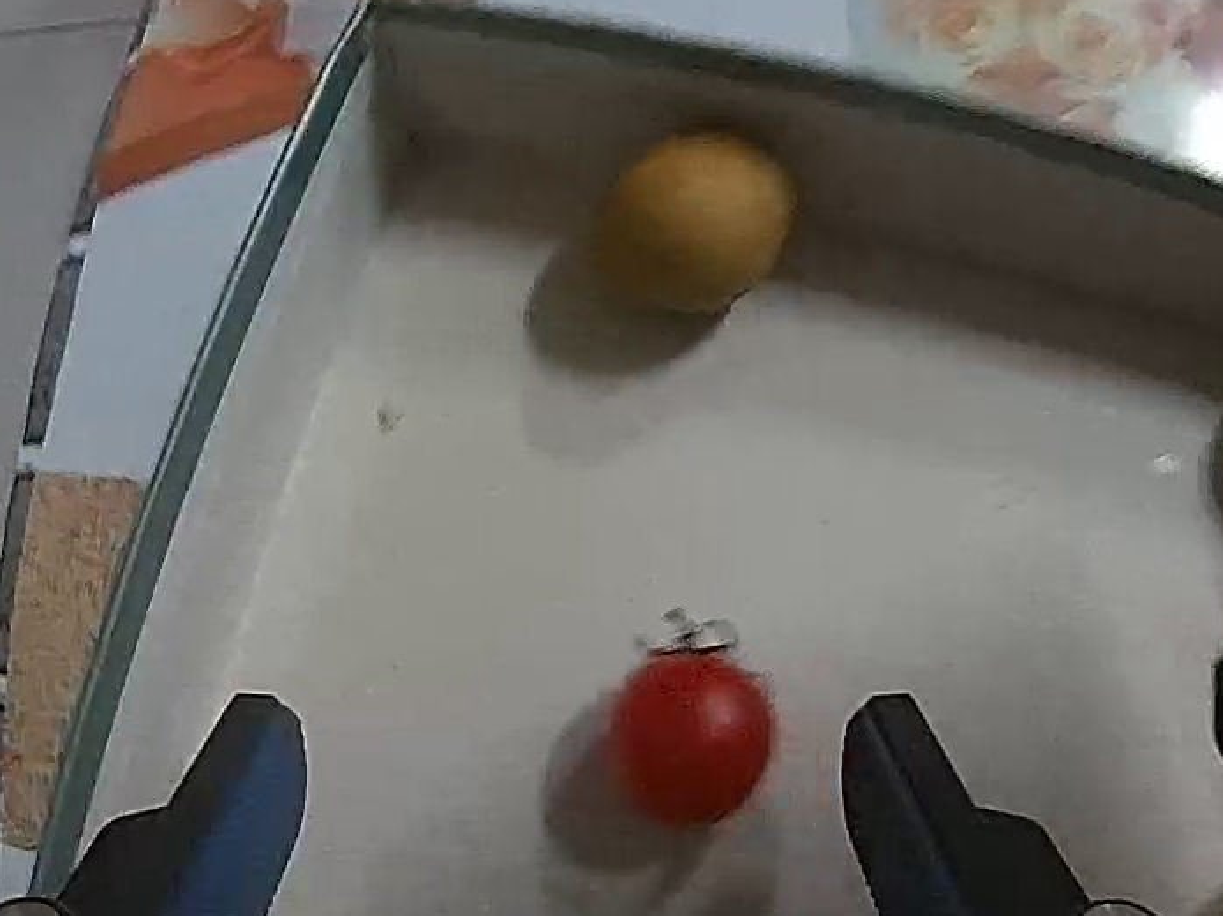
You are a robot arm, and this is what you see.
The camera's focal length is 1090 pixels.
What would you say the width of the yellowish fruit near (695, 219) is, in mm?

25 mm

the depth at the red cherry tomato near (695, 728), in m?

0.129 m

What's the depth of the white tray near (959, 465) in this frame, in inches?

6.0 in

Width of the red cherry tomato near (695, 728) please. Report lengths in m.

0.020 m

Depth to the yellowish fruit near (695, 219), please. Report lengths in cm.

14.2 cm

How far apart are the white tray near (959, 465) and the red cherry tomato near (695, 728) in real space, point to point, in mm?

57 mm

